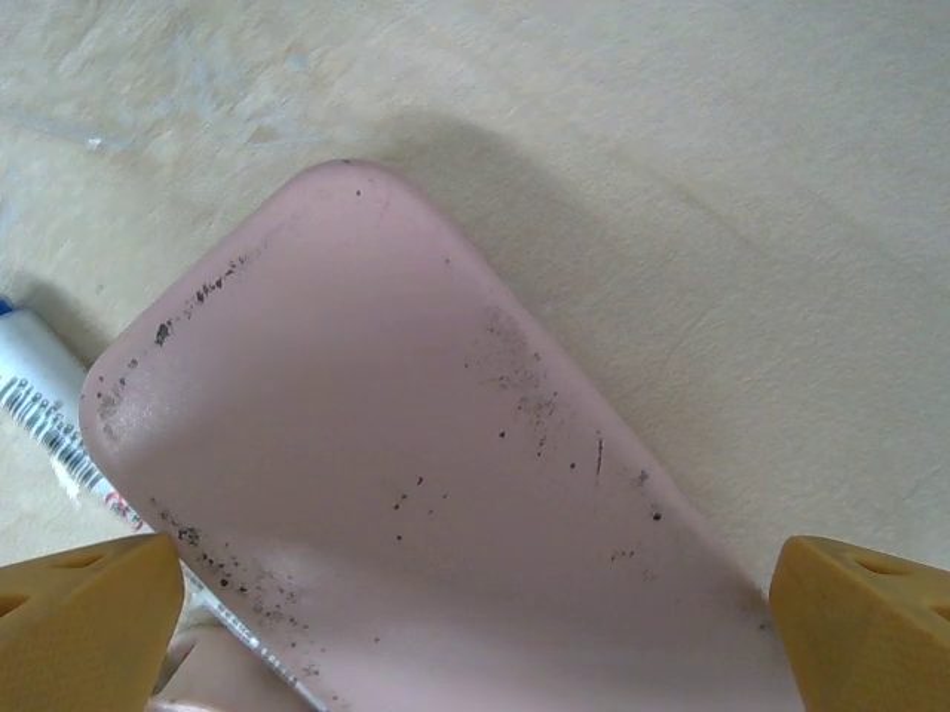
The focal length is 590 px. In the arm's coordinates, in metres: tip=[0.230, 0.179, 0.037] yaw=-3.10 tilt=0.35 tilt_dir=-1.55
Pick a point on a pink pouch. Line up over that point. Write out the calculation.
Pink pouch: at (401, 432)
Where the gripper would land: (475, 561)
Error right in the image ≈ -0.011 m
Error up in the image ≈ 0.021 m
Image right, in the arm's axes = (cos(yaw), sin(yaw)) = (cos(-3.10), sin(-3.10)) = (-0.999, -0.042)
Image up, in the arm's axes = (-sin(yaw), cos(yaw)) = (0.042, -0.999)
Move = error right × image right + error up × image up = -0.011 × (-0.999, -0.042) + 0.021 × (0.042, -0.999) = (0.012, -0.021) m
New position = tip + move = (0.230, 0.179) + (0.012, -0.021) = (0.242, 0.158) m
Distance to move = √(0.012² + (-0.021)²) = 0.024 m
Already lined up (within 0.02 m)? 0.024 ≥ 0.02, so no
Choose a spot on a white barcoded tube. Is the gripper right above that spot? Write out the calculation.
White barcoded tube: at (37, 389)
Where the gripper would land: (475, 561)
Error right in the image ≈ -0.083 m
Error up in the image ≈ 0.024 m
Image right, in the arm's axes = (cos(yaw), sin(yaw)) = (cos(-3.10), sin(-3.10)) = (-0.999, -0.042)
Image up, in the arm's axes = (-sin(yaw), cos(yaw)) = (0.042, -0.999)
Move = error right × image right + error up × image up = -0.083 × (-0.999, -0.042) + 0.024 × (0.042, -0.999) = (0.084, -0.020) m
New position = tip + move = (0.230, 0.179) + (0.084, -0.020) = (0.314, 0.159) m
Distance to move = √(0.084² + (-0.020)²) = 0.086 m
Lined up (within 0.02 m)? 0.086 ≥ 0.02, so no
